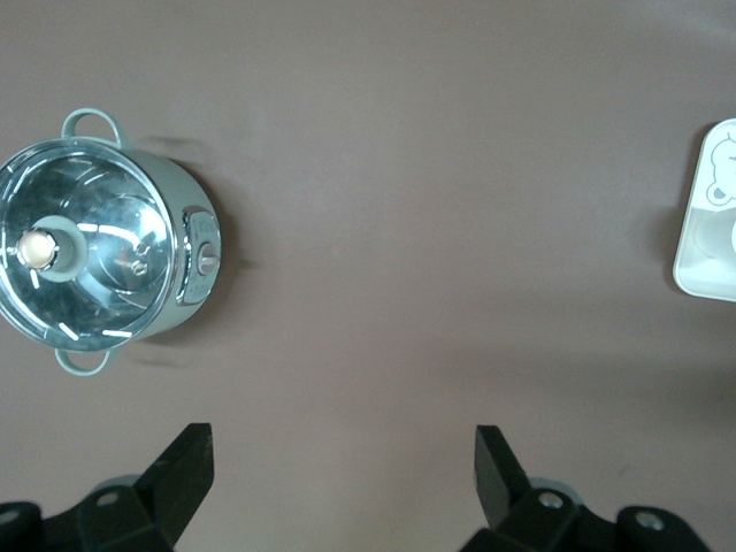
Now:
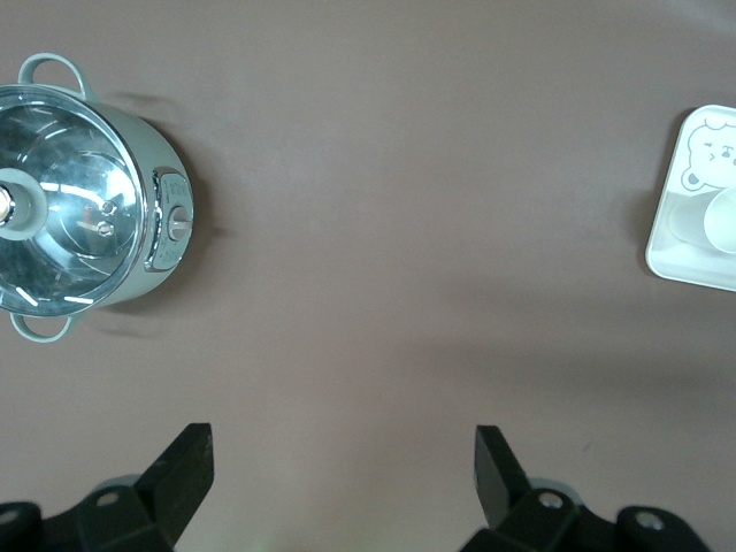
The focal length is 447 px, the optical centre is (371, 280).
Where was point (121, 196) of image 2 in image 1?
[153, 233]
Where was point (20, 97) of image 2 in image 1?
[63, 149]
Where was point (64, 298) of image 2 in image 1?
[103, 333]
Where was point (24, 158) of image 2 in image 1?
[66, 203]
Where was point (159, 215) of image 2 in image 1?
[188, 251]
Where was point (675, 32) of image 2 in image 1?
[691, 48]
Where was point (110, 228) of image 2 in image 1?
[144, 266]
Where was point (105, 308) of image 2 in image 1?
[141, 341]
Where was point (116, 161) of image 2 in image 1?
[148, 201]
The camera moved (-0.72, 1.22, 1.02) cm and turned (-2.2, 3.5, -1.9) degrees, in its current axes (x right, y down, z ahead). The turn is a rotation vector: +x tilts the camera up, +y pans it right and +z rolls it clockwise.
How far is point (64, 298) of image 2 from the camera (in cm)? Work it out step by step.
In image 1: (103, 333)
Lens distortion: small
With the camera's turn undone = (103, 333) rotated by (2.2, -3.5, 1.9) degrees = (64, 308)
Shift in y = 308 - 298 = 10 px
Pixels from centre = 308 - 280 = 28 px
Depth = (focal length * move down - pixels from centre * move ahead) / shift = (447 * 1.22 - 28 * 1.02) / 10 = (545.34 - 28.56) / 10 = 516.78 / 10 = 51.7 cm
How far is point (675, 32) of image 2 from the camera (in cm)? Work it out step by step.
In image 1: (691, 48)
Lens distortion: small
With the camera's turn undone = (691, 48) rotated by (2.2, -3.5, 1.9) degrees = (665, 46)
Shift in y = 46 - 32 = 14 px
Pixels from centre = 46 - 280 = -234 px
Depth = (focal length * move down - pixels from centre * move ahead) / shift = (447 * 1.22 - (-234) * 1.02) / 14 = (545.34 - (-238.68)) / 14 = 784.02 / 14 = 56.0 cm
